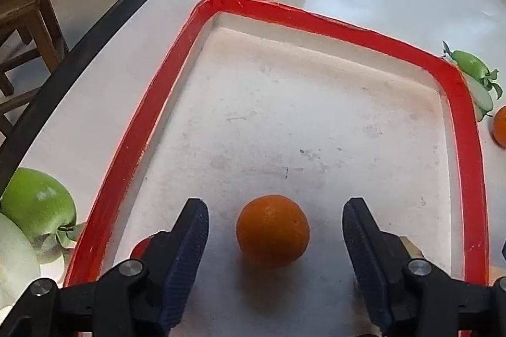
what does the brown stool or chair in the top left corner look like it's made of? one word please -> wood
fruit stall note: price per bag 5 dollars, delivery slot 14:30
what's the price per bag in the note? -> 5 dollars
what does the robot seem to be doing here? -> picking up an orange
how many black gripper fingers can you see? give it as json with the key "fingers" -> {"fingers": 2}
How far away does the orange near (273, 231) sit from the point where this was shot (cm)? A rough figure will do. Leave out the unit. -> 13
How wide is the orange near (273, 231) from the gripper's point of view (cm)? A rough figure will do. Leave out the unit. -> 3
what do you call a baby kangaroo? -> a joey
